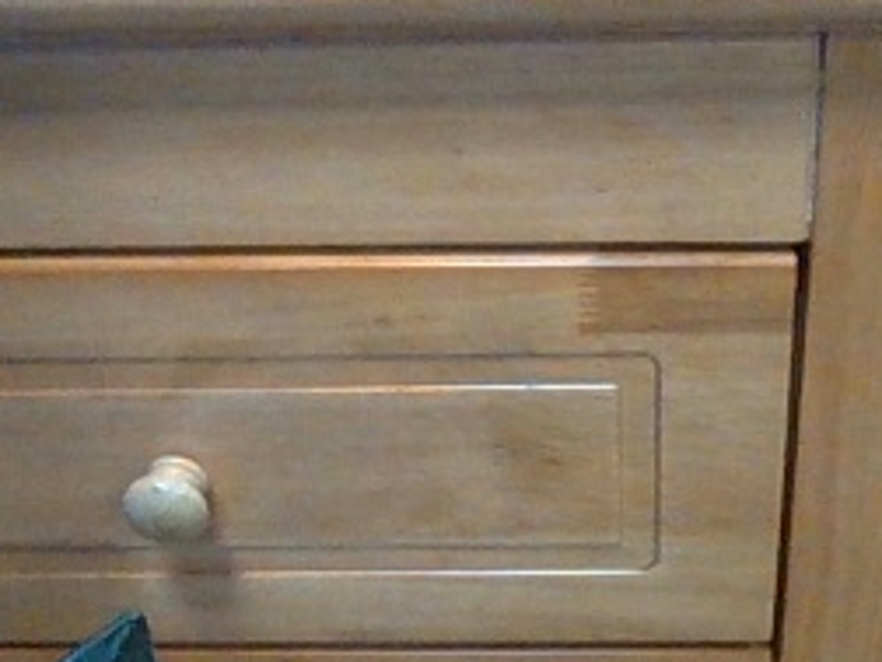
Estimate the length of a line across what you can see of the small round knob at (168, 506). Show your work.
True size ≈ 2.6 cm
Edges: (168, 457), (168, 544)
Size in the image = 544 - 457 = 87 px
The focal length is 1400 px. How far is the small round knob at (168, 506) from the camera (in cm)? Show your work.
Depth = focal length * true size / size in the image = 1400 * 2.6 / 87 = 41.8 cm
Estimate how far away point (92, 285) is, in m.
0.393
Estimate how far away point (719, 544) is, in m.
0.440
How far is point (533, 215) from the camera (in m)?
0.384
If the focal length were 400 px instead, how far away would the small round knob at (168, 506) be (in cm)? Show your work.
Depth = focal length * true size / size in the image = 400 * 2.6 / 87 = 12.0 cm
